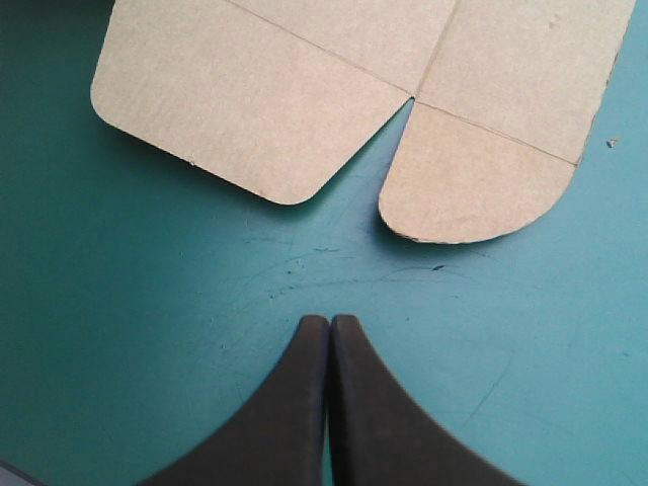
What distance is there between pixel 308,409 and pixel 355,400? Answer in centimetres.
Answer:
Around 0.8 centimetres.
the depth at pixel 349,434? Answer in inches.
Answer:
Around 2.9 inches.
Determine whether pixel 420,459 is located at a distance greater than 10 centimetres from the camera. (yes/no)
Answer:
No.
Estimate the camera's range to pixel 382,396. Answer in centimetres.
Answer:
Around 8.3 centimetres.
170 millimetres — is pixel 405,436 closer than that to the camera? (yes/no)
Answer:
Yes.
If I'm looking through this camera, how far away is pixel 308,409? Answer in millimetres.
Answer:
Around 79 millimetres.
